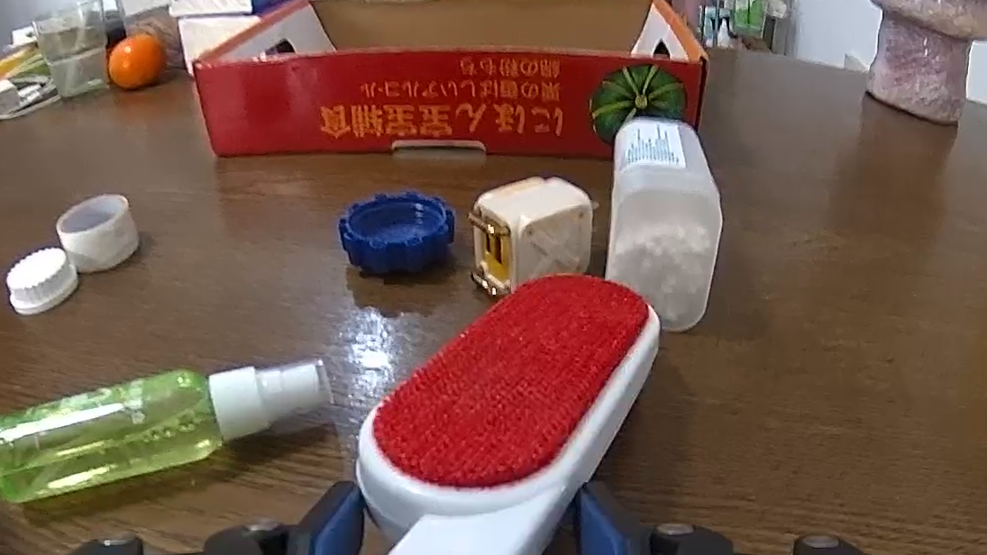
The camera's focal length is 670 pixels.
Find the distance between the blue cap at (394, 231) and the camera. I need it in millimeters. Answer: roughly 327 millimeters
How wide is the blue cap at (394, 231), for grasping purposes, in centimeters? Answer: roughly 5.3 centimeters
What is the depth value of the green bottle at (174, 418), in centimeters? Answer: roughly 20.9 centimeters
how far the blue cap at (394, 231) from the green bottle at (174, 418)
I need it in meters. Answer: roughly 0.155 meters
